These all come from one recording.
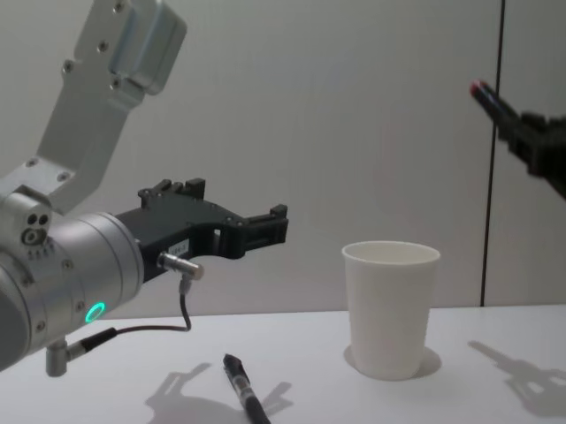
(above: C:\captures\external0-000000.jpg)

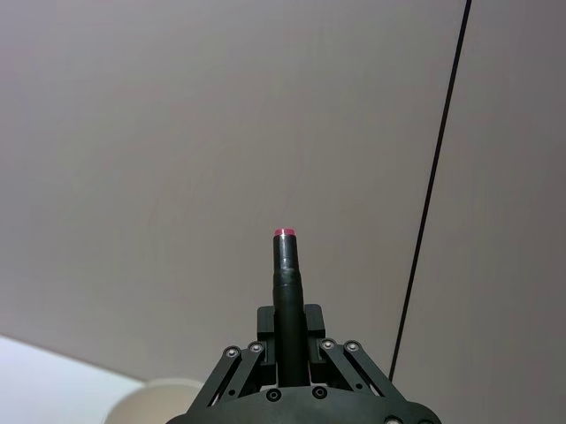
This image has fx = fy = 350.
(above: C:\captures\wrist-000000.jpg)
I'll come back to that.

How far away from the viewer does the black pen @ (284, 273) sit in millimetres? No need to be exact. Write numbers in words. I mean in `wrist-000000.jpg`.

One hundred fifty-four millimetres

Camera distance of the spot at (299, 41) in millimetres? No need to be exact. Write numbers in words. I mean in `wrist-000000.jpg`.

Three hundred fifteen millimetres

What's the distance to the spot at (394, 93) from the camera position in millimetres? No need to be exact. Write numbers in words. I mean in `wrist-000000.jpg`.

Three hundred millimetres

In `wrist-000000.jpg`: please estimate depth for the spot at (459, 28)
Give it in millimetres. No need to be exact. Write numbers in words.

Two hundred seventy-five millimetres

